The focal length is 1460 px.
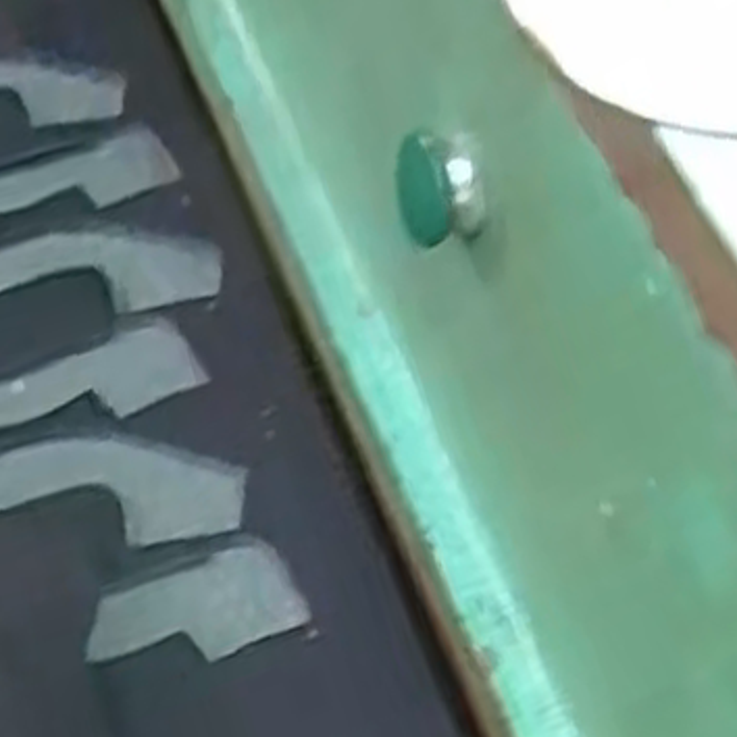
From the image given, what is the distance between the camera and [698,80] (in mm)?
405

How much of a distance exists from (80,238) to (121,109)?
0.285 feet

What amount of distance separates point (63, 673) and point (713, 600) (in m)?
0.309

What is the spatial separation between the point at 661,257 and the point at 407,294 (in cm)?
19.5

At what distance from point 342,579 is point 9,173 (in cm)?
29.6

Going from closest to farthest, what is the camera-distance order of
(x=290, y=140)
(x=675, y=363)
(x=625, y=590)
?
(x=675, y=363), (x=625, y=590), (x=290, y=140)

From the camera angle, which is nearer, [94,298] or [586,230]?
[586,230]

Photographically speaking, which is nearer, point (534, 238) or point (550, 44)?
point (550, 44)

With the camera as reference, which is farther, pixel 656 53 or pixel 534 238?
pixel 534 238

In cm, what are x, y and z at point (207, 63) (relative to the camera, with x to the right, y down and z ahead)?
(-7.8, -14.7, 72.2)

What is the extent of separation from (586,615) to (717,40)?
0.588ft

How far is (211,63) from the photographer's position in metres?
0.721

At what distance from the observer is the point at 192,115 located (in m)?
0.785

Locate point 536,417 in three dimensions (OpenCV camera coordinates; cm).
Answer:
(5.5, 1.6, 48.3)

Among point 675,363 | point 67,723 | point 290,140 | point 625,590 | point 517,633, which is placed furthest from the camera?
point 290,140

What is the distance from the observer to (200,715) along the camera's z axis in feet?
1.956

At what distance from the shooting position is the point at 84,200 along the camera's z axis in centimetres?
76.3

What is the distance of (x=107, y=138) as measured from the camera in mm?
785

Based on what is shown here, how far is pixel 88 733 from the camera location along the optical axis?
0.586 meters

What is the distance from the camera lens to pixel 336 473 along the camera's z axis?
2.101ft

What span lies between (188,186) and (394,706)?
309 mm

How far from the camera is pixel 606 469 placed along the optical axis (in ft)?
1.435

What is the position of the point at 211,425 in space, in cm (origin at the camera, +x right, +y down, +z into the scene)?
(-7.3, 2.7, 67.5)
